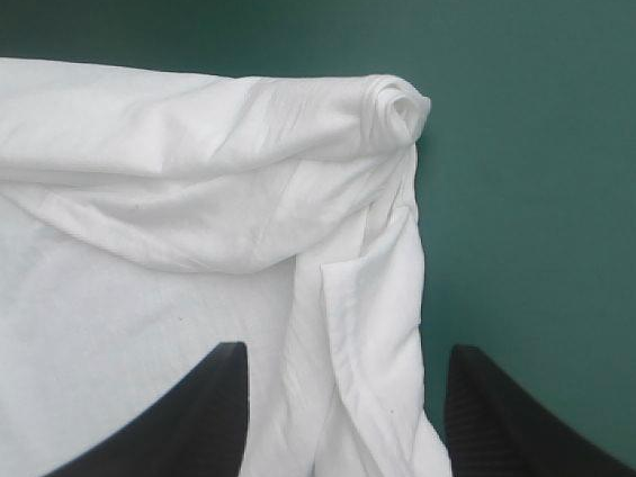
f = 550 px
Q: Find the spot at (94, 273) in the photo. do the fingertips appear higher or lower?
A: lower
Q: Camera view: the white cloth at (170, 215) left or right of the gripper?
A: left
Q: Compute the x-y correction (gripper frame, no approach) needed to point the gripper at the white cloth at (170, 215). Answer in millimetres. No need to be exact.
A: left: 102; down: 30
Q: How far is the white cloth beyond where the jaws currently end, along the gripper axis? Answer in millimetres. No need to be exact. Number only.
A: 206
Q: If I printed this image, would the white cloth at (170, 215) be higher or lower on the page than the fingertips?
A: higher
